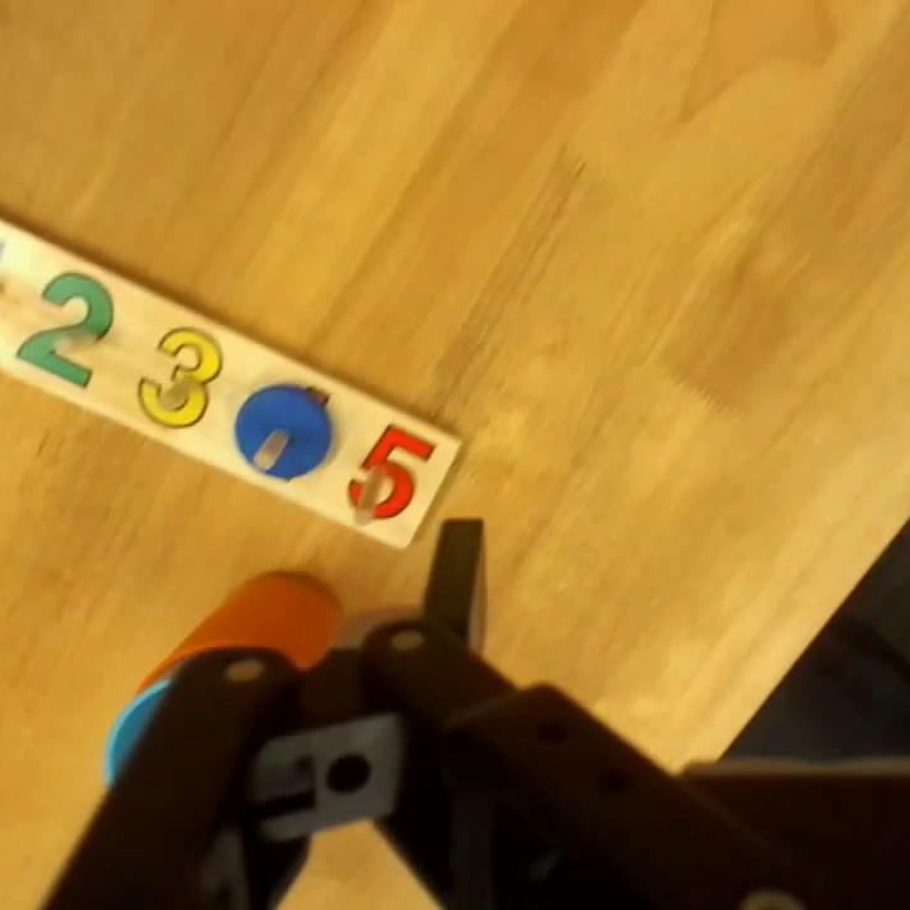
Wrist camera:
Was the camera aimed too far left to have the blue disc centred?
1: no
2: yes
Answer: 1
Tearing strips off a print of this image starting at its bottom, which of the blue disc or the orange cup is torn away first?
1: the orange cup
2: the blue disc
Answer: 1
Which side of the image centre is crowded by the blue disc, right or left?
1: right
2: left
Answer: 2
